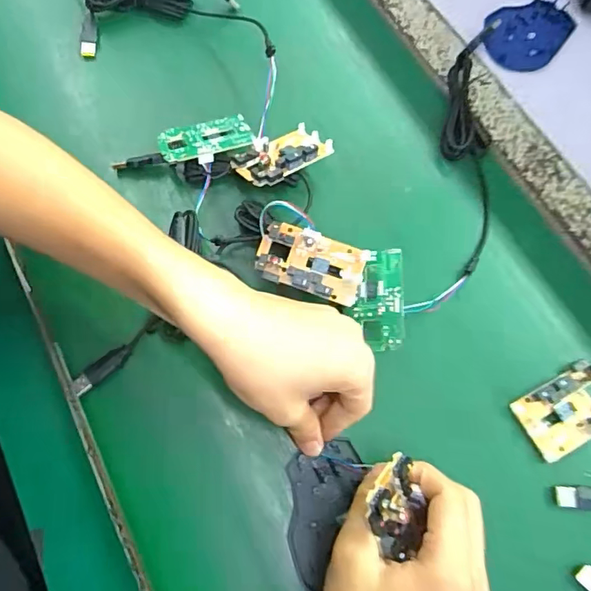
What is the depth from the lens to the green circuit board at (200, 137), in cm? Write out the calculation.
Edge pixels: (159, 152), (252, 131)
Real size across the view ≈ 8.0 cm
Size in the image = √((252 - 159)² + (152 - 131)²) = 95 px
Focal length ≈ 490 px
Depth = focal length · real size / size in the image = 490 · 8.0 / 95 = 41.3 cm
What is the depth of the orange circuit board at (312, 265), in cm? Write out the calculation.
Edge pixels: (259, 244), (362, 282)
Real size across the view ≈ 8.2 cm
Size in the image = √((362 - 259)² + (282 - 244)²) = 110 px
Depth = focal length · real size / size in the image = 490 · 8.2 / 110 = 36.5 cm
